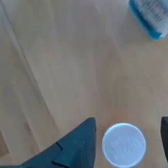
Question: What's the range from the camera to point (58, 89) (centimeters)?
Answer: ~18.4 cm.

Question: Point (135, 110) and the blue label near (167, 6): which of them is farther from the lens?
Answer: Point (135, 110).

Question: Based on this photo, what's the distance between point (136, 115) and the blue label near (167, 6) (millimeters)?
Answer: ~94 mm.

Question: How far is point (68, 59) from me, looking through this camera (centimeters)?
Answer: ~18.8 cm.

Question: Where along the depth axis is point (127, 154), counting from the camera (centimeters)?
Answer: ~11.3 cm.

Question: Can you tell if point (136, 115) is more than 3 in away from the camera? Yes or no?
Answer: Yes.

